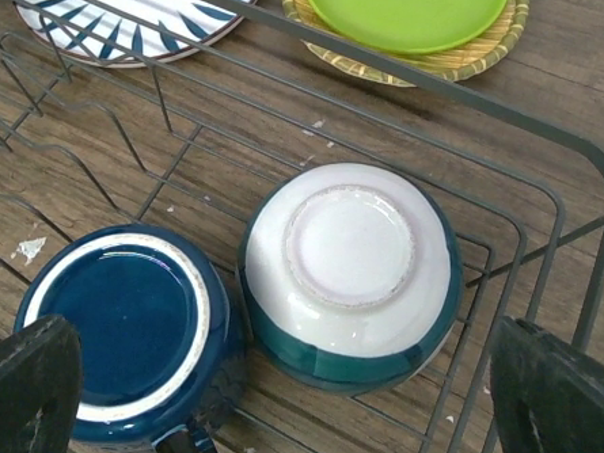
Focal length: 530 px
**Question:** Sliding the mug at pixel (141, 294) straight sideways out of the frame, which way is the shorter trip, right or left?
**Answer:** left

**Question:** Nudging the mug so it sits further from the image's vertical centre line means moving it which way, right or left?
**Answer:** left

